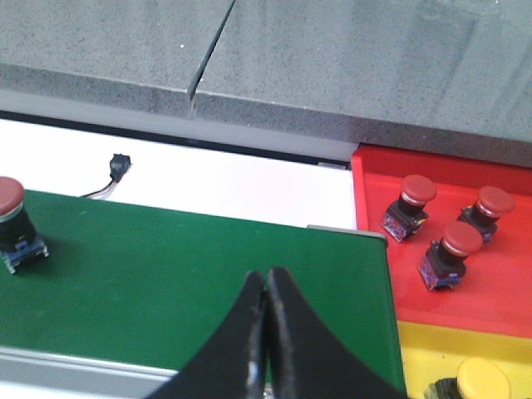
(1) How far do I need to slide sideways to line up with the yellow button seen at (x=480, y=380), in cm? A rough figure will do.
Solution: right by 15 cm
(2) Relative to the claw's center line in the wrist camera, how far up or down is the yellow plastic tray seen at (x=435, y=349), in cm? A rough figure will do.
Solution: down by 20 cm
(3) The red plastic tray seen at (x=490, y=301) closer than 60 cm to the fingertips?
Solution: yes
(4) If the hand keeps moving straight where it points, how far until the fingertips are level with the yellow button seen at (x=480, y=380), in cm? A rough figure will do.
Solution: approximately 13 cm
(5) I need the approach-axis distance from the fingertips to the round red push button seen at (x=420, y=190). Give it in cm. A rough figure will do.
Solution: approximately 31 cm
(6) What is the lateral distance, with direction, from the gripper tips to the round red push button seen at (x=420, y=190), in cm? A rough figure will do.
Solution: right by 16 cm
(7) Sideways, where's the yellow plastic tray seen at (x=435, y=349) compared to the fingertips, in cm? A rough figure will do.
Solution: right by 16 cm
